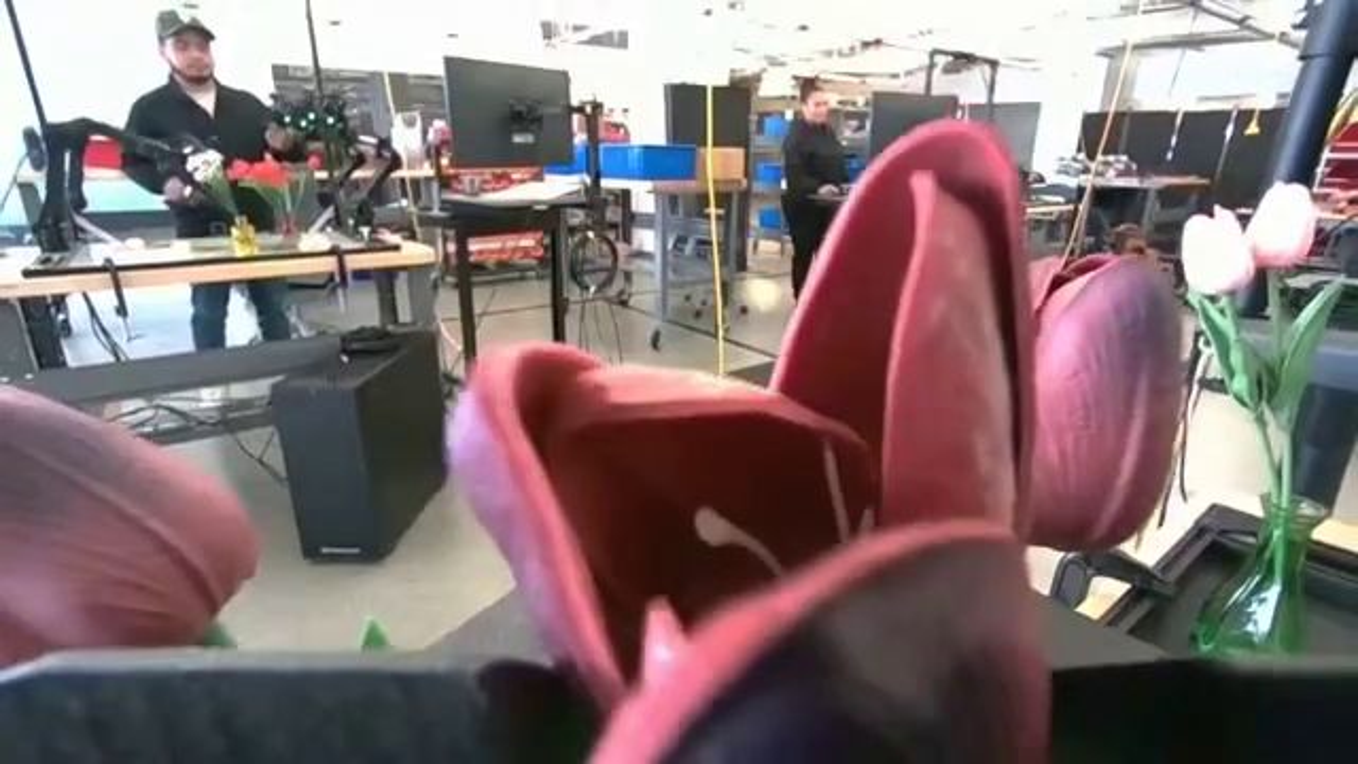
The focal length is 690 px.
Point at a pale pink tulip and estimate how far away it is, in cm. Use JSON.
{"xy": [1280, 234], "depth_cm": 38.5}
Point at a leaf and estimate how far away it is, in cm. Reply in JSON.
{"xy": [1308, 327], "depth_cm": 40.8}
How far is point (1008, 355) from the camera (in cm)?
8.3
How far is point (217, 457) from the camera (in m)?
2.660
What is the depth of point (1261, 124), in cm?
479.6
